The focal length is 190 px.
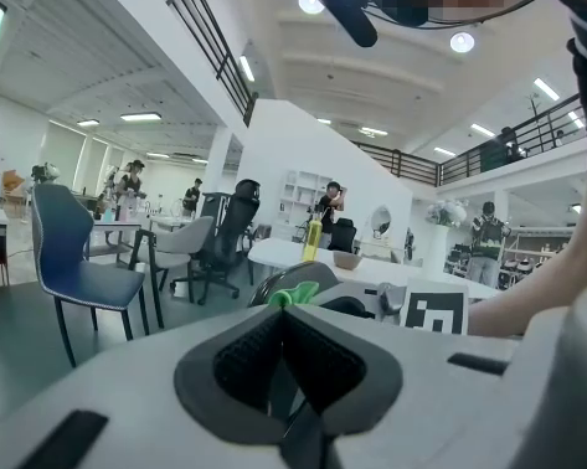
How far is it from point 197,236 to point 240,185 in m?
0.57

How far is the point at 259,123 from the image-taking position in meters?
3.52

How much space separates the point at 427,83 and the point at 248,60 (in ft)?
17.49

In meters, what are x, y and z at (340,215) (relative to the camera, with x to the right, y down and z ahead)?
(0.910, -0.362, 3.557)

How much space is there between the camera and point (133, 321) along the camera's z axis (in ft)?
3.14

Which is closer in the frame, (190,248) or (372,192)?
(190,248)

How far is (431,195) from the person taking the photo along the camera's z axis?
4.75m

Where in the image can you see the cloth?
(300, 294)

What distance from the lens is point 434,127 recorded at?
5.38m

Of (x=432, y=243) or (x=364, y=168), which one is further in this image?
(x=364, y=168)

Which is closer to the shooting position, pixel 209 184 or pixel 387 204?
pixel 209 184

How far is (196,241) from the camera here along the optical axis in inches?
43.79

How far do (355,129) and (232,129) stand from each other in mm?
6001

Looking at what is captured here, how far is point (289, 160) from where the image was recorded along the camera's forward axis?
137.66 inches

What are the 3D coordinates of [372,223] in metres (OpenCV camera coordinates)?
(1.571, -0.190, 3.587)

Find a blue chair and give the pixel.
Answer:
[78,259]

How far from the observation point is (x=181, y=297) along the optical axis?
1425mm

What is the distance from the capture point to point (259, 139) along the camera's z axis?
138.69 inches

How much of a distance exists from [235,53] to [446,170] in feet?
21.02
